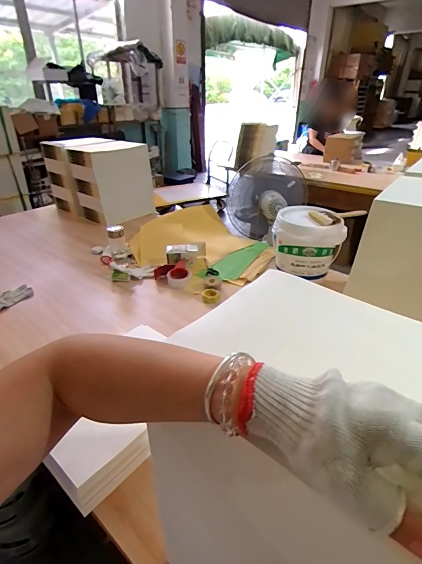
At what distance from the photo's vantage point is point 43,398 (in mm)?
271

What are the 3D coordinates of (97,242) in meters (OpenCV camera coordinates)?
(-0.539, -0.186, 1.546)

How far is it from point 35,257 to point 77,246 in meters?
0.20

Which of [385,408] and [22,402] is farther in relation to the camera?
[22,402]

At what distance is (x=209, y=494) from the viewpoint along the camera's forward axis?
0.47m

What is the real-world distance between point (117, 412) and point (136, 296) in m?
1.01

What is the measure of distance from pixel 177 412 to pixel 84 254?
1.46m

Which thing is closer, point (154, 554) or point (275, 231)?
point (154, 554)

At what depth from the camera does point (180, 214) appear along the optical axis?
1611 mm

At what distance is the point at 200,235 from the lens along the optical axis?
64.47 inches

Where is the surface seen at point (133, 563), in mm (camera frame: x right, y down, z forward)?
(-130, 470, 543)

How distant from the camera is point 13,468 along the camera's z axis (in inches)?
9.31

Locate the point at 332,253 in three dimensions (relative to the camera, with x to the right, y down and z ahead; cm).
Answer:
(46.1, -10.7, 123.0)

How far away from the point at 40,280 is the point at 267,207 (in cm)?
114.3

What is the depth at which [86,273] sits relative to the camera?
1452 mm

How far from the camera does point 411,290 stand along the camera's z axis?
28.27 inches

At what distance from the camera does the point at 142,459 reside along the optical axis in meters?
0.68

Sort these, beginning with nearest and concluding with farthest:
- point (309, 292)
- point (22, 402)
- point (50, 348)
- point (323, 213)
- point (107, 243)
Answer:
point (22, 402)
point (50, 348)
point (309, 292)
point (323, 213)
point (107, 243)

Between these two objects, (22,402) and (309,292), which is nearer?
(22,402)

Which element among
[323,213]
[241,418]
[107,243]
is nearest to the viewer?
[241,418]

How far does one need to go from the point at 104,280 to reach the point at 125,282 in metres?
0.10

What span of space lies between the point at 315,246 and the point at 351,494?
1074 mm

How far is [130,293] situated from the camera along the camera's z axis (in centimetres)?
128.0
